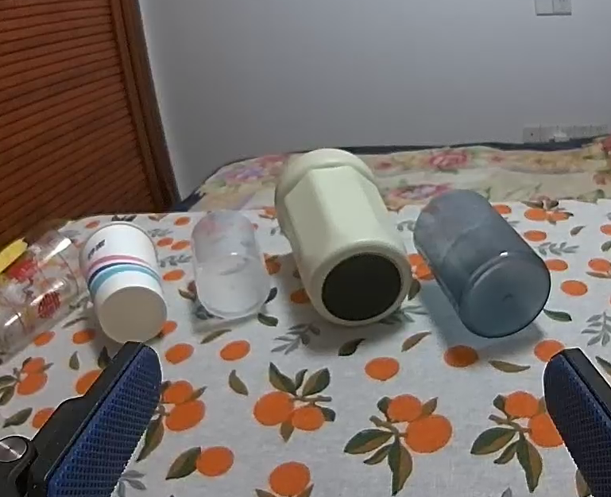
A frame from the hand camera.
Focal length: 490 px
Need the farther of the point at <443, 425> and the point at <350, 269> from the camera.
the point at <350, 269>
Which is farther away in this picture, the point at <223, 98> or the point at <145, 189>?
the point at <223, 98>
The point at <443, 425> and the point at <354, 91>: distance? Roughly is fine. Don't use digits.
two hundred twelve centimetres
Which one is deeper in the image, the point at <354, 91> or the point at <156, 343>?
the point at <354, 91>
At what distance from the camera does the point at <295, 184> appear? Roughly is fine. Don't use digits.
thirty-eight centimetres
